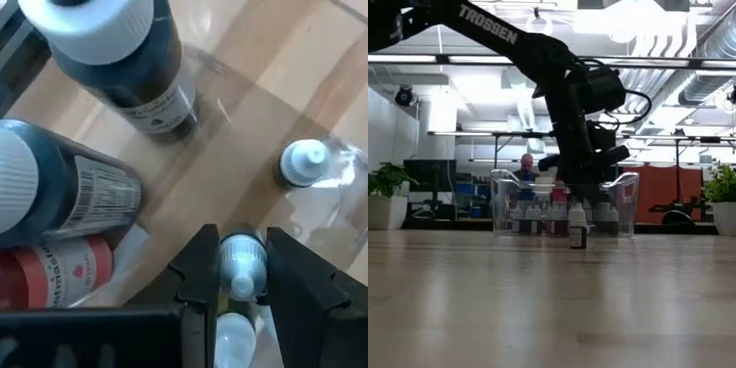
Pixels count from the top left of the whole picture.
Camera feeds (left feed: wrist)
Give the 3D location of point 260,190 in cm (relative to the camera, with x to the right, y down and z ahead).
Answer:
(3.8, 0.3, 16.2)

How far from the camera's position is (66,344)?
0.037 meters

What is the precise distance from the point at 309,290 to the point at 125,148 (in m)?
0.130

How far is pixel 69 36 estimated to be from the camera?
8.4 centimetres

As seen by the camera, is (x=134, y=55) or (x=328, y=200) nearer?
(x=134, y=55)

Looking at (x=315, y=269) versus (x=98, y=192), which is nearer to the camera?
(x=315, y=269)

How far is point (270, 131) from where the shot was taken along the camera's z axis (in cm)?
16.3

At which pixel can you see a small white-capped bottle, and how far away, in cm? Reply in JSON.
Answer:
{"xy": [241, 260], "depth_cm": 9.0}

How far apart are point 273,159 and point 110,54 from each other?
97mm

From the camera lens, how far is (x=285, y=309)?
0.076 m

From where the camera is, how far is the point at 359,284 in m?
0.065

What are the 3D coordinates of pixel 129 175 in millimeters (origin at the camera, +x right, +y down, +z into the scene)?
(-25, -4, 160)

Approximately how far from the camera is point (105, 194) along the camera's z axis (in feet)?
0.424

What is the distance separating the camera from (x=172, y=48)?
11.0cm

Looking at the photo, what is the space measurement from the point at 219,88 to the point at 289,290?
0.396 ft

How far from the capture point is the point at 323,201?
156mm

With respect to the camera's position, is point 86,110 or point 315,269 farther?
point 86,110
